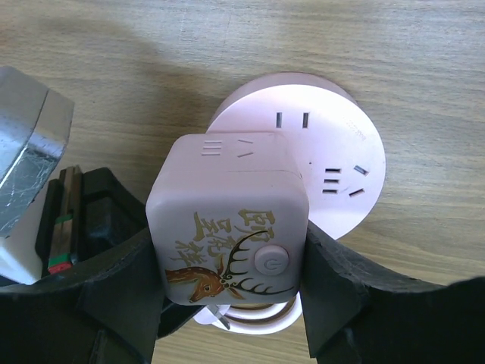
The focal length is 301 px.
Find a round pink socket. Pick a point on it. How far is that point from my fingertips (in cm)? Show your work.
Where the fingertips would meet: pixel (233, 223), depth ≈ 14.9 cm
Round pink socket: pixel (333, 151), depth ≈ 15.3 cm
Ahead = object depth - fingertip depth = 15.3 - 14.9 = 0.4 cm
Right of the fingertips ≈ 5.1 cm
Down from the fingertips ≈ -3.6 cm
Total distance = √(ahead² + right² + down²) = √(0.4² + 5.1² + (-3.6)²) = 6.3 cm
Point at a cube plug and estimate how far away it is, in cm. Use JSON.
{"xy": [227, 204], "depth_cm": 10.2}
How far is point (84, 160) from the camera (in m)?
0.219
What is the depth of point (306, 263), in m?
0.117
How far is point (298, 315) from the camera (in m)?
0.229
